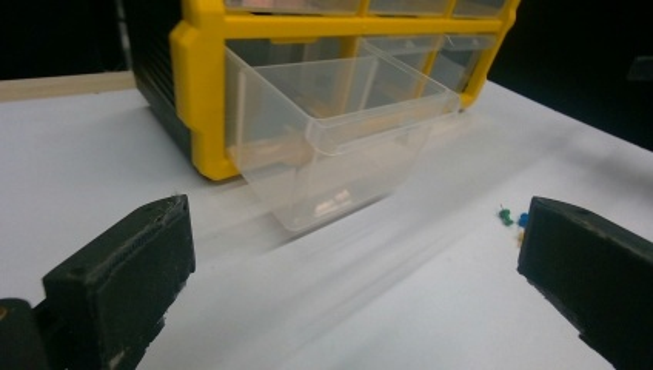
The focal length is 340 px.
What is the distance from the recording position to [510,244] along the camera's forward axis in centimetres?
27.1

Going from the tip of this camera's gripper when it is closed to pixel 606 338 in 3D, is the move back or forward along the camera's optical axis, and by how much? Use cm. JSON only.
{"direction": "back", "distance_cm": 4.5}

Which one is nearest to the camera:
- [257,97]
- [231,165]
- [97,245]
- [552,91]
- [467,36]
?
[97,245]

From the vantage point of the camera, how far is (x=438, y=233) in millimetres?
265

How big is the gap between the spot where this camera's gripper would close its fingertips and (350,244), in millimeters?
130

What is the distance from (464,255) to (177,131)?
9.30 inches

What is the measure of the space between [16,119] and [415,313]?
349 mm

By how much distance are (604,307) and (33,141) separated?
35.1cm

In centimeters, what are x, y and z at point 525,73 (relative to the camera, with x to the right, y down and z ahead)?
(38.7, -21.7, 64.4)

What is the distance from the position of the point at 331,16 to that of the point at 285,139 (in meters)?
0.120

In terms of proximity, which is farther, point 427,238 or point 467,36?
point 467,36

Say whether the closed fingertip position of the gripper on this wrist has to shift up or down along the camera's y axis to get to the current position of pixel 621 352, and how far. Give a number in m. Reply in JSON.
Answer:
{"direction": "down", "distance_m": 0.026}

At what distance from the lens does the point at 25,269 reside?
181mm

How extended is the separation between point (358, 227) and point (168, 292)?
7.49 inches

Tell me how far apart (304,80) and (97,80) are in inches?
10.33

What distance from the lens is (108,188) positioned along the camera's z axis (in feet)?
0.777

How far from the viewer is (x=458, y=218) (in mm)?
284

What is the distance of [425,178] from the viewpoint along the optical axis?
0.324m

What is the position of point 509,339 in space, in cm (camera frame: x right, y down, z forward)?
(11.1, 9.4, 20.2)

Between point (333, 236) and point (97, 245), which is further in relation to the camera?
point (333, 236)

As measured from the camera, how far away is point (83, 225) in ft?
0.688

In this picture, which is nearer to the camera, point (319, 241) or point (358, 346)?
point (358, 346)

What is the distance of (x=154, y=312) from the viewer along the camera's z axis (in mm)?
68

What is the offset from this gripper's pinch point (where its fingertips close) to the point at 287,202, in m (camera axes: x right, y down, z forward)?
(-0.033, 0.003, 0.086)

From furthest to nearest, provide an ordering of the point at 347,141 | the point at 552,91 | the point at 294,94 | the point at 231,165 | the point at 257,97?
the point at 552,91
the point at 231,165
the point at 294,94
the point at 257,97
the point at 347,141

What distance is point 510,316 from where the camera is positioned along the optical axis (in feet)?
0.707

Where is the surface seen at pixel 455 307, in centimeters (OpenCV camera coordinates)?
(8.2, 7.8, 21.4)
